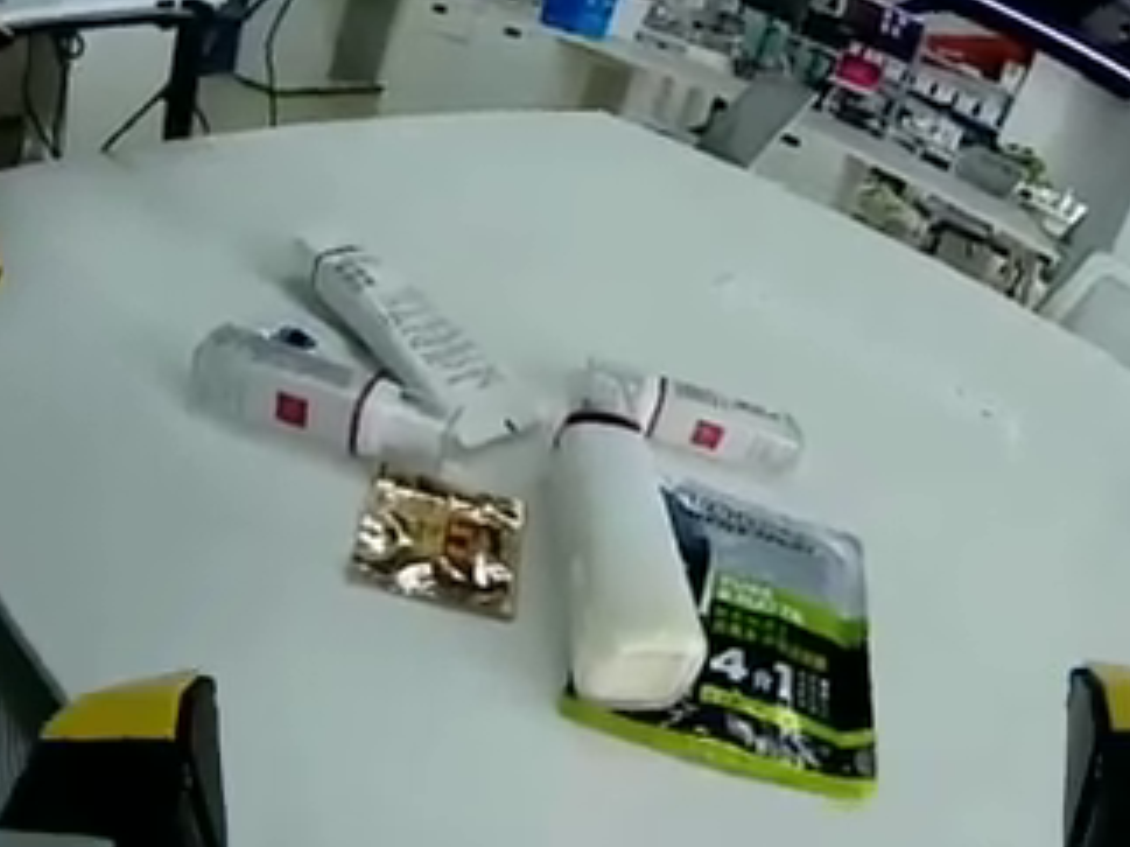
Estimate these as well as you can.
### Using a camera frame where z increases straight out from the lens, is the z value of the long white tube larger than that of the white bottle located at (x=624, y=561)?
Yes

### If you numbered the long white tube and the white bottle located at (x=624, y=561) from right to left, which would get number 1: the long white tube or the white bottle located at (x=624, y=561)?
The white bottle

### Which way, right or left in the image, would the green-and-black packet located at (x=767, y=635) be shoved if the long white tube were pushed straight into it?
Right

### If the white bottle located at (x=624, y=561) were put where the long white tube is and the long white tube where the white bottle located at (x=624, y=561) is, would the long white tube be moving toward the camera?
Yes

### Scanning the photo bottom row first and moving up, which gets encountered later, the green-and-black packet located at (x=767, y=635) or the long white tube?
The long white tube

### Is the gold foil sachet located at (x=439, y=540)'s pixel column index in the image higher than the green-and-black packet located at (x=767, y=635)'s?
No

